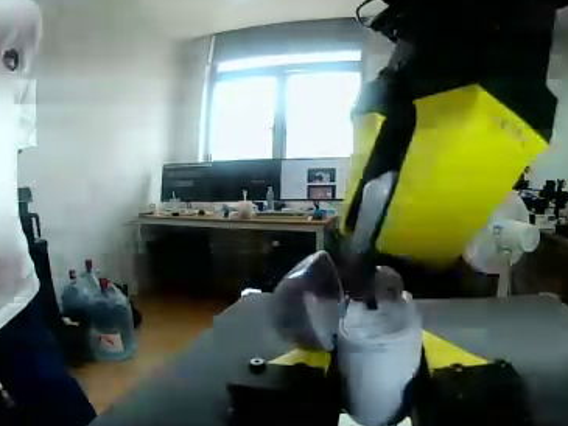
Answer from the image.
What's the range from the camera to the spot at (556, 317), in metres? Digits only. 0.41
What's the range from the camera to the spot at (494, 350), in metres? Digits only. 0.37
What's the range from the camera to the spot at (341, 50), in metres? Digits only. 2.76
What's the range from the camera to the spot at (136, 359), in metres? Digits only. 1.71
